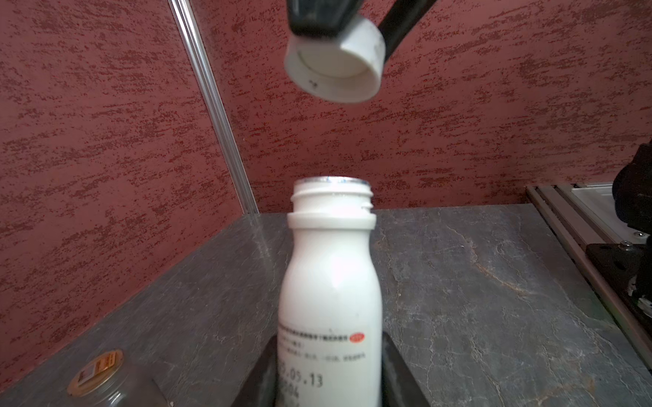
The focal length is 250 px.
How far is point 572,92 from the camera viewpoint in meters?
0.43

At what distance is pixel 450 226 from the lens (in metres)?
0.46

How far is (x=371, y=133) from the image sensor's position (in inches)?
23.28

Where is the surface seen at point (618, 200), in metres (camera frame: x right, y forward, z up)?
(0.254, 0.214, 0.002)

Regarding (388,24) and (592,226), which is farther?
(592,226)

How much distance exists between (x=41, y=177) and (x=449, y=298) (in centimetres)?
63.5

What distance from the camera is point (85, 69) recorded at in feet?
1.52

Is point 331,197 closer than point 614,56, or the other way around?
point 331,197

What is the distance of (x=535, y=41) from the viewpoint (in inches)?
16.74

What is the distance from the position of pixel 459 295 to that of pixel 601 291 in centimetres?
14.3

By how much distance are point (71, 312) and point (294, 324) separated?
577 mm

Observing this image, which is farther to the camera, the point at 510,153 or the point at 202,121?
the point at 202,121

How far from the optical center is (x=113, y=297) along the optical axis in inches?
19.20

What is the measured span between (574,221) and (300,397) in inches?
19.91

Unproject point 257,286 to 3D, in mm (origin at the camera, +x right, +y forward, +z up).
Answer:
(-117, 427, -133)

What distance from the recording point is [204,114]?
0.69m

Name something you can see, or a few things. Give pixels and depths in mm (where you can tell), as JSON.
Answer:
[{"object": "small white bottle", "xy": [330, 278], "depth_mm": 71}, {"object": "white cap", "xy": [336, 66]}]

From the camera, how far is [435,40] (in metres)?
0.48
